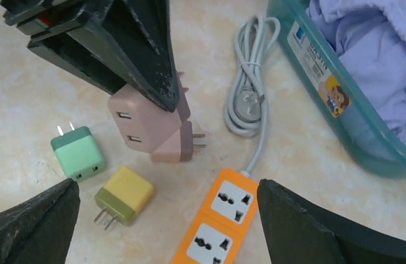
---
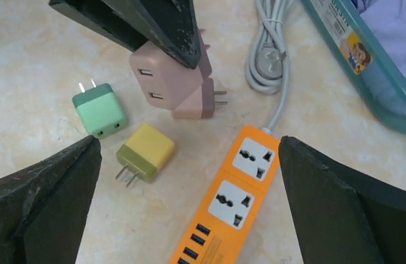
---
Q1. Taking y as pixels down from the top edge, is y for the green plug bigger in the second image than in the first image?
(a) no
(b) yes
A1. a

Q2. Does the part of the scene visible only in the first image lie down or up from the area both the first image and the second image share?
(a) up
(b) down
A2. a

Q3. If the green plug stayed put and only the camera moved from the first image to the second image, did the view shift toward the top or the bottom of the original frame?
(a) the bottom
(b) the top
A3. a

